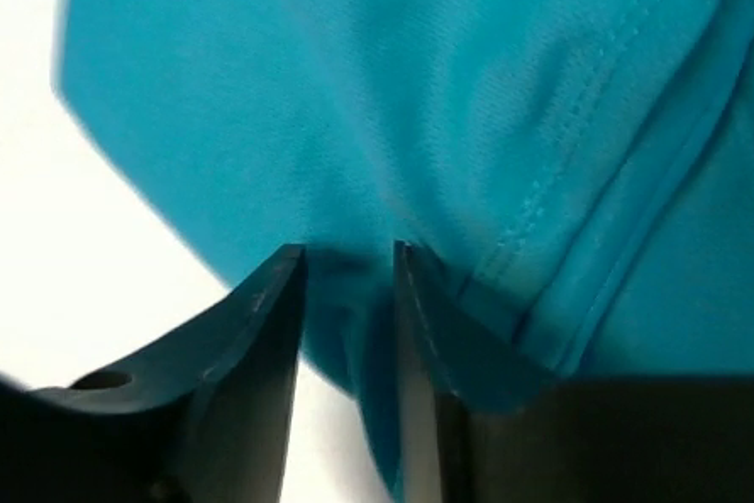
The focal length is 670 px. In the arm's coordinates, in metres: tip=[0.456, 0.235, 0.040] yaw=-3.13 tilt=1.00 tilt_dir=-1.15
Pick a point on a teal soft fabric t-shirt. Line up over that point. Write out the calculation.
Teal soft fabric t-shirt: at (570, 33)
Going straight down, the gripper lands at: (361, 259)
Gap right in the picture ≈ 0.051 m
Gap up in the picture ≈ 0.045 m
Picture right, in the arm's axes = (cos(yaw), sin(yaw)) = (cos(-3.13), sin(-3.13)) = (-1.000, -0.012)
Picture up, in the arm's axes = (-sin(yaw), cos(yaw)) = (0.012, -1.000)
Move = gap right · picture right + gap up · picture up = 0.051 · (-1.000, -0.012) + 0.045 · (0.012, -1.000) = (-0.050, -0.046) m
New position = tip + move = (0.456, 0.235) + (-0.050, -0.046) = (0.406, 0.189) m
Distance to move = √((-0.050)² + (-0.046)²) = 0.068 m
Already lined up (within 0.02 m)? 0.068 ≥ 0.02, so no
